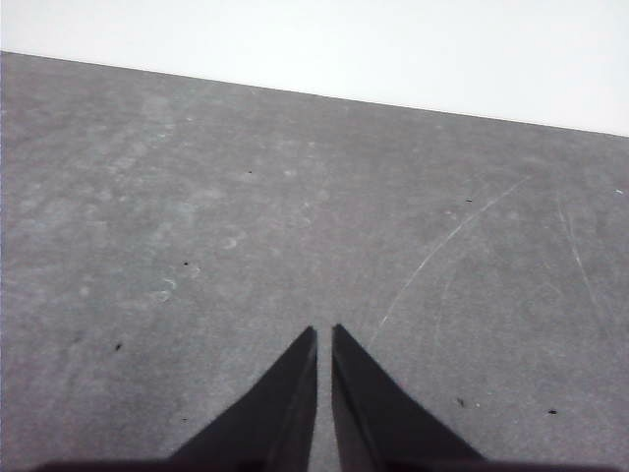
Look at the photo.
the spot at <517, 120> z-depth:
0.691 metres
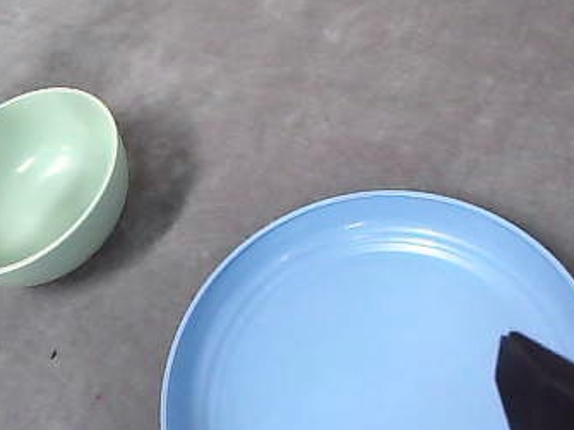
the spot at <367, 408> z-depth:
0.368 metres
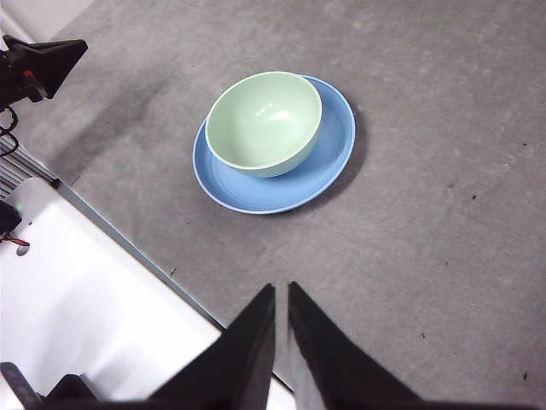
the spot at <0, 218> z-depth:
0.488 metres
